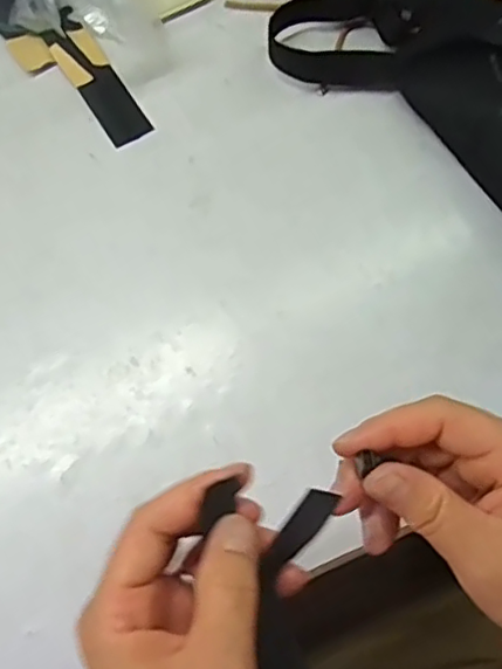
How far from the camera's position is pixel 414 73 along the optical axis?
469 millimetres

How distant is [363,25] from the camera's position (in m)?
0.494

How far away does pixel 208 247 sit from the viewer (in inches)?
17.17

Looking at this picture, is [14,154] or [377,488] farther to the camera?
[14,154]

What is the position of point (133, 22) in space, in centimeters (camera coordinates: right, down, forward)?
(-8.4, -22.4, 47.7)

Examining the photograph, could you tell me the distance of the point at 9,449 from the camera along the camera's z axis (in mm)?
395

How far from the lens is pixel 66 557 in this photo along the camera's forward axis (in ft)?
1.234

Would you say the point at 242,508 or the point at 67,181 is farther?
the point at 67,181

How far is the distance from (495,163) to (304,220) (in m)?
0.130

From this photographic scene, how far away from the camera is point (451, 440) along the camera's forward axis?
27.9 cm

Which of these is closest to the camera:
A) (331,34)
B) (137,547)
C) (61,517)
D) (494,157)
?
(137,547)

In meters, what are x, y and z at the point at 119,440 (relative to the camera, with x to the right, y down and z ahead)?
(-0.078, 0.063, 0.399)

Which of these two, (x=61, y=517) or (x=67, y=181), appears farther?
(x=67, y=181)

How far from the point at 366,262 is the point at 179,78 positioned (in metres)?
0.192

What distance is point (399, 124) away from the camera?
47.2 centimetres

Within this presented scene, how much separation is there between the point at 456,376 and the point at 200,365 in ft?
0.514

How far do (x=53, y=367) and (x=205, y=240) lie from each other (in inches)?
4.96

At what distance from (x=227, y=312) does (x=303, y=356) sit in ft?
0.179

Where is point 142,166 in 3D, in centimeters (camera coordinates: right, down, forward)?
(-7.5, -11.5, 45.8)

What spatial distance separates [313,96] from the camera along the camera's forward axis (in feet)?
1.568

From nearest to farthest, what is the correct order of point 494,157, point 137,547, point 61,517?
point 137,547 < point 61,517 < point 494,157

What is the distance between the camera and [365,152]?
0.464 metres

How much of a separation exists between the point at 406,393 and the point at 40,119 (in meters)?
0.311
